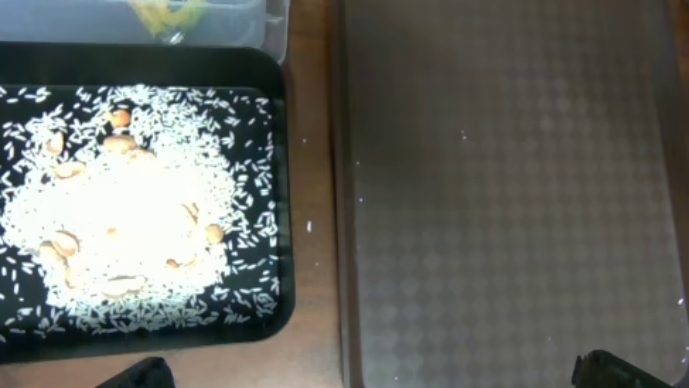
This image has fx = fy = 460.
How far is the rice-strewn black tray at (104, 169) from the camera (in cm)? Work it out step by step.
Physical span: about 19.0 cm
Edge pixels: (104, 47), (104, 353)
Span in pixels = 353 - 47 = 306 px
Depth = focal length * physical span / span in pixels = 460 * 19.0 / 306 = 28.6 cm
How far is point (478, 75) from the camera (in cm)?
36.7
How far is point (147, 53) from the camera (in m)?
0.287
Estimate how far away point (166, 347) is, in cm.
29.0
